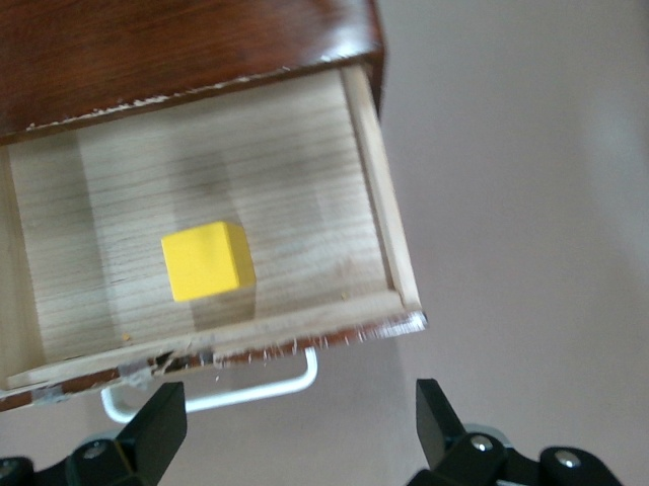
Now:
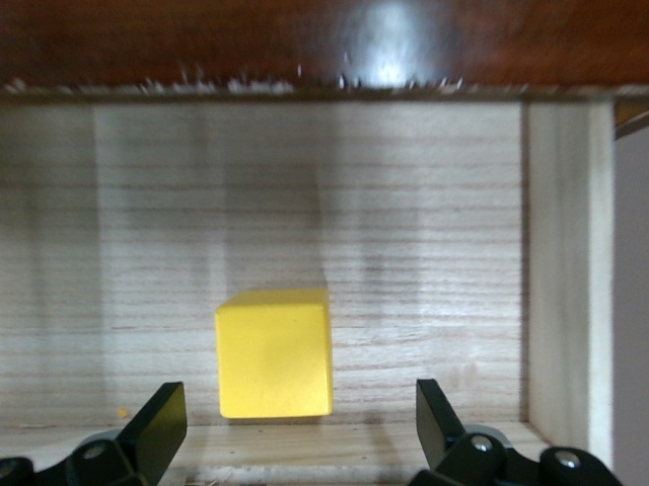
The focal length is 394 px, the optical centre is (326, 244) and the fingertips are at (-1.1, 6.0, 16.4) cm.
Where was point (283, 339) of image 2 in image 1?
[203, 246]
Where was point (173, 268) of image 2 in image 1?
[144, 235]
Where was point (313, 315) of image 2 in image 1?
[219, 228]
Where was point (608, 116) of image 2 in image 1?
[362, 73]
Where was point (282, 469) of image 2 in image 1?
[221, 335]
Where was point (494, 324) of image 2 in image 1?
[356, 228]
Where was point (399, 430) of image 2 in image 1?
[305, 309]
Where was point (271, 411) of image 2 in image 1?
[202, 291]
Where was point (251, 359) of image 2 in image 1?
[186, 261]
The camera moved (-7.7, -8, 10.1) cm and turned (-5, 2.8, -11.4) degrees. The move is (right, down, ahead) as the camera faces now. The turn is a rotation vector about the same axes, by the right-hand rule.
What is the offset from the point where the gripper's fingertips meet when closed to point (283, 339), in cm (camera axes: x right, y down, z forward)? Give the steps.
Match in image 1: (203, 246)
Lens distortion: small
With the camera's turn undone = (203, 246) rotated by (5, -2.8, 11.4) degrees = (186, 185)
Disparity in y = 185 - 339 = -154 px
Pixels from centre = 185 - 244 = -59 px
Depth = (focal length × move down - pixels from centre × move ahead) / disparity = (394 × (-8) - (-59) × 10.1) / (-154) = (-3152 - (-595.9)) / (-154) = -2556.1 / (-154) = 16.6 cm
Right of the camera = (x - centre x) × depth / focal length = (283 - 326) × 16.6 / 394 = -1.8 cm
Down from the camera = (y - centre y) × depth / focal length = (339 - 244) × 16.6 / 394 = 4.0 cm
From the fingertips = (right, down, depth) - fingertips = (-1.8, 4.0, 16.6) - (-1.1, 6.0, 16.4) = (-0.7, -2.0, 0.2) cm
Is that point where the fingertips would close? no
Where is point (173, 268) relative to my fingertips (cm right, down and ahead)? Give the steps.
Match in image 1: (144, 235)
Lens distortion: small
With the camera's turn undone = (144, 235) rotated by (5, -2.8, 11.4) degrees = (127, 161)
Disparity in y = 161 - 268 = -107 px
Pixels from centre = 161 - 244 = -83 px
Depth = (focal length × move down - pixels from centre × move ahead) / disparity = (394 × (-8) - (-83) × 10.1) / (-107) = (-3152 - (-838.3)) / (-107) = -2313.7 / (-107) = 21.6 cm
Right of the camera = (x - centre x) × depth / focal length = (173 - 326) × 21.6 / 394 = -8.4 cm
Down from the camera = (y - centre y) × depth / focal length = (268 - 244) × 21.6 / 394 = 1.3 cm
From the fingertips = (right, down, depth) - fingertips = (-8.4, 1.3, 21.6) - (-1.1, 6.0, 16.4) = (-7.3, -4.7, 5.2) cm
Is that point where the fingertips would close? no
